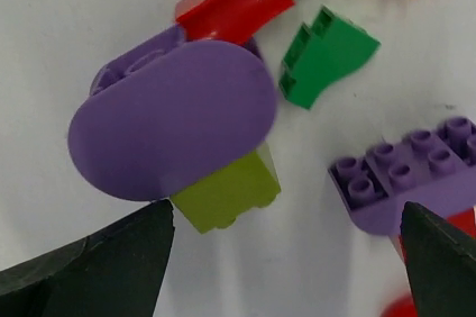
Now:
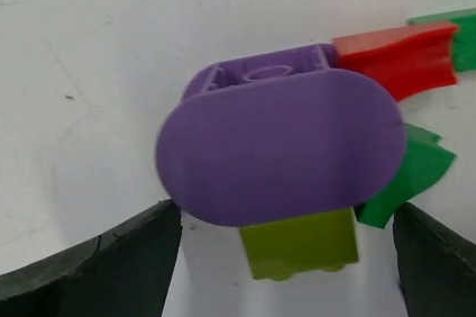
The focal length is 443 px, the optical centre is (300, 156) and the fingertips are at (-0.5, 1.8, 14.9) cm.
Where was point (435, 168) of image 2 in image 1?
[358, 47]
